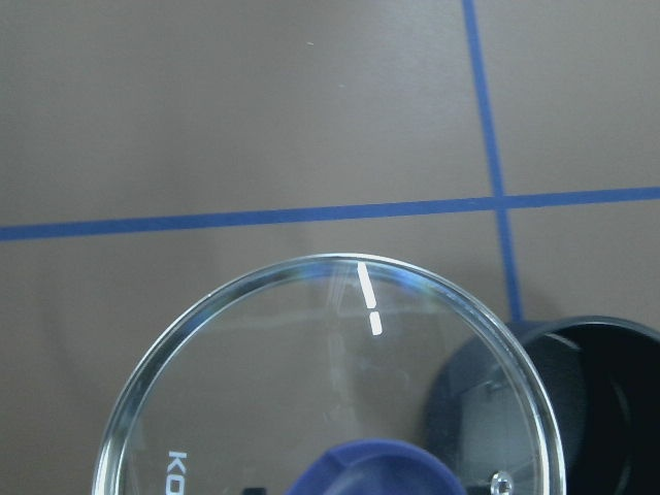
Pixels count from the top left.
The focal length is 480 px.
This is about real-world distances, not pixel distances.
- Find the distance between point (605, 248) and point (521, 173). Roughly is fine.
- 9 centimeters.
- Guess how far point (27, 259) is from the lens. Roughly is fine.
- 32 centimeters.
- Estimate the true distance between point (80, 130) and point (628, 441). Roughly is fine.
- 43 centimeters.
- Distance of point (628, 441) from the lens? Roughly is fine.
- 31 centimeters.
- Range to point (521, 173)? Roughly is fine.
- 37 centimeters.
